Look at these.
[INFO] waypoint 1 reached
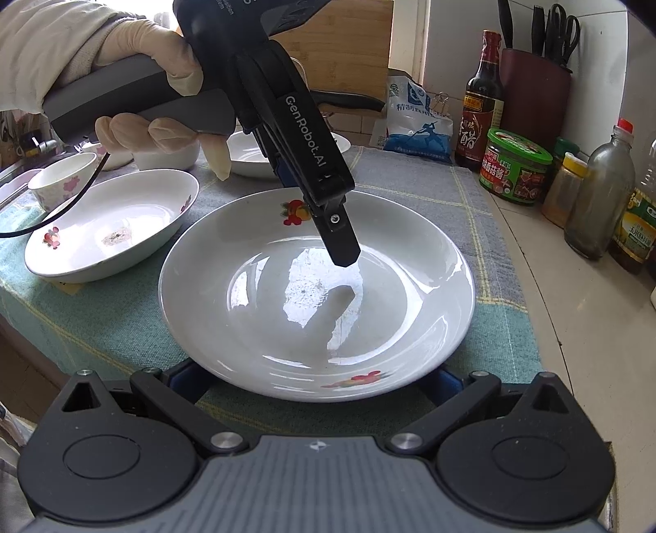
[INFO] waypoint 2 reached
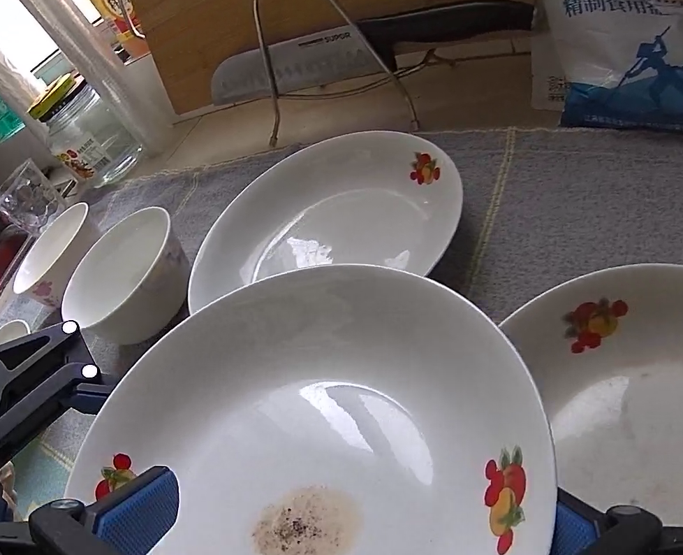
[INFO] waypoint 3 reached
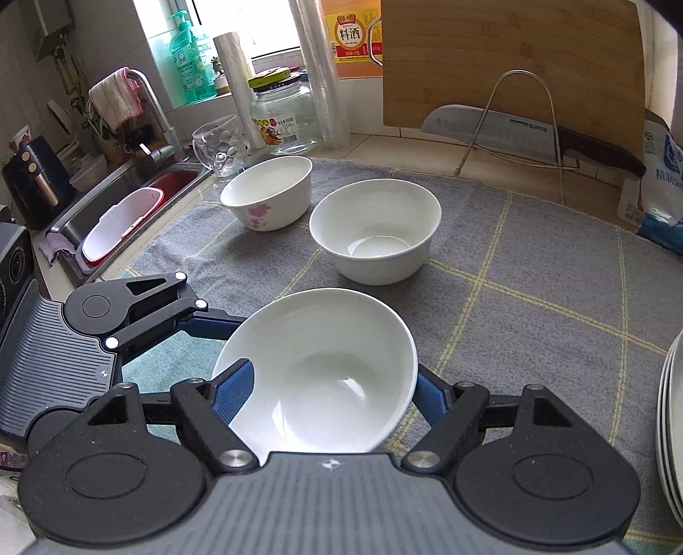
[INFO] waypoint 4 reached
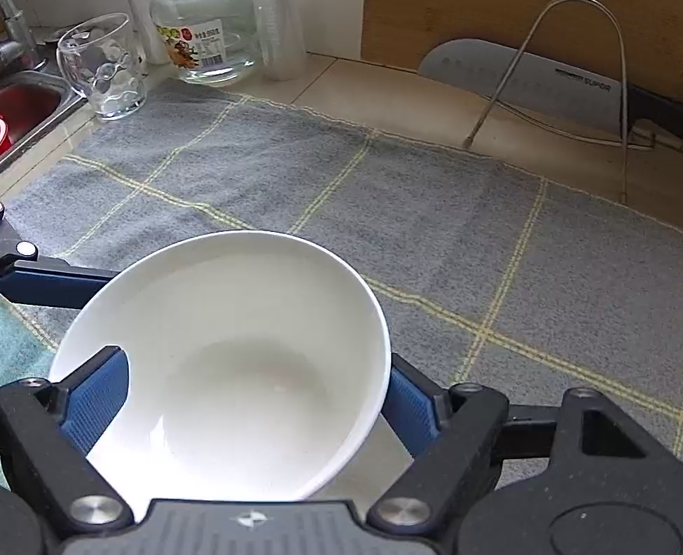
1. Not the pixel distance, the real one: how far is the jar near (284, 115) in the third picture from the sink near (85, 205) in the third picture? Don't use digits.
Seventy-nine centimetres
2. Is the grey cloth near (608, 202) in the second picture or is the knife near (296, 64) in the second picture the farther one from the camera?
The knife
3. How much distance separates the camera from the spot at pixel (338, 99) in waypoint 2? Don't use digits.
Forty-seven centimetres
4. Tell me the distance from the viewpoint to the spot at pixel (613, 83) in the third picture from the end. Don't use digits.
Twenty-seven centimetres
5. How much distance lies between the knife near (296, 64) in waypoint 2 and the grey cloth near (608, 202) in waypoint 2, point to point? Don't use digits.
Twenty-seven centimetres
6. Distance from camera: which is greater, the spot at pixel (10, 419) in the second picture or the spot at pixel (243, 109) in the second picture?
The spot at pixel (243, 109) in the second picture
